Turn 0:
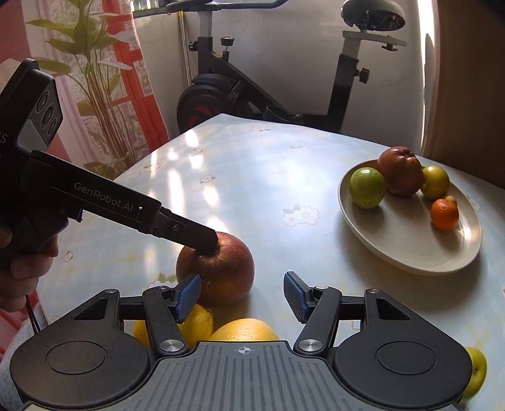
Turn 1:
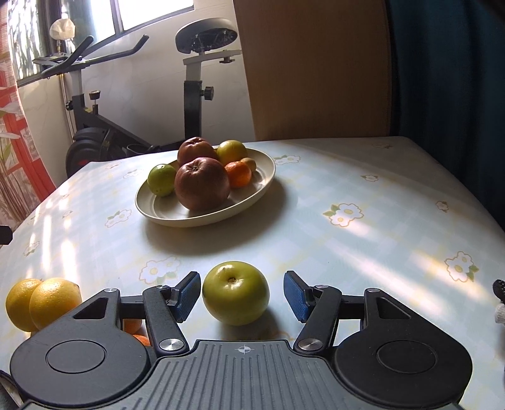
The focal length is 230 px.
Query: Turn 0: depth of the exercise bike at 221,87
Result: About 86.1 cm from the camera.
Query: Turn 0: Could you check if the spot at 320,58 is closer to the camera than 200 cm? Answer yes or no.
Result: Yes.
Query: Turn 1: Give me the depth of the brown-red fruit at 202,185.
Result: That's 25.1 cm.
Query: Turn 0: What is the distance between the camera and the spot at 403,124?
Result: About 78.1 cm from the camera.
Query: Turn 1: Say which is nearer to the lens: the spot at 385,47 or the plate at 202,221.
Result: Should be the plate at 202,221.
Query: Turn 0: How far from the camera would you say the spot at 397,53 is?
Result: Around 59.9 cm.
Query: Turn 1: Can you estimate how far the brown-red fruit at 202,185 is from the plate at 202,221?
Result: Just about 4.0 cm.
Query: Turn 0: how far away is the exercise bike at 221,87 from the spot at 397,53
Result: Around 75.1 cm.
